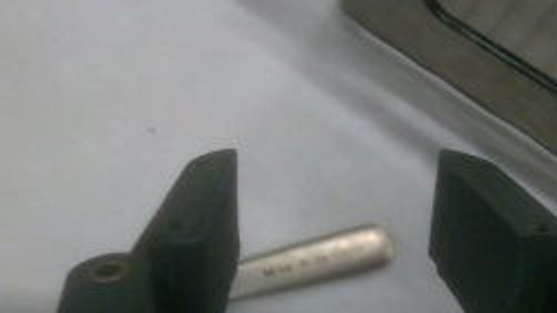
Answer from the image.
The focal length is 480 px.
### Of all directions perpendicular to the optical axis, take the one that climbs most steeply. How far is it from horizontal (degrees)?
19

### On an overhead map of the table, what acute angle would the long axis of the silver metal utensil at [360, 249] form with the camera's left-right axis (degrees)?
14

